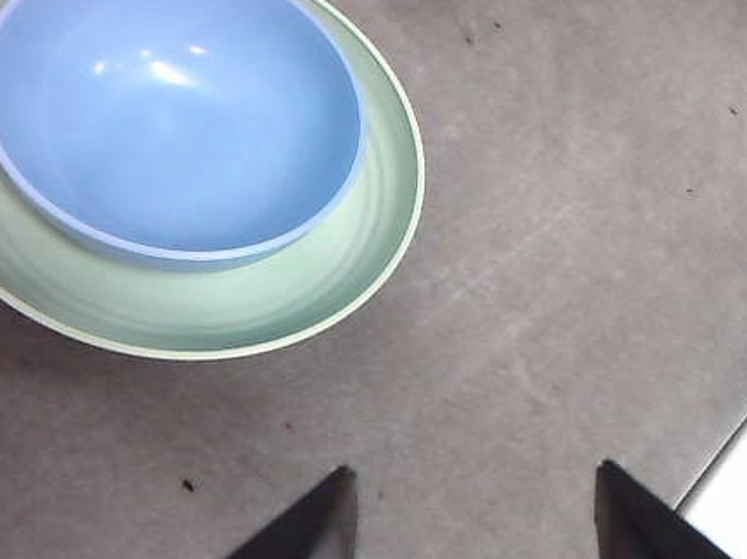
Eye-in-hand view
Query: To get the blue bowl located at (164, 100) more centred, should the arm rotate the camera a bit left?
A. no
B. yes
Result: B
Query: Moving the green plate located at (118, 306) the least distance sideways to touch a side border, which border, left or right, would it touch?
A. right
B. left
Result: B
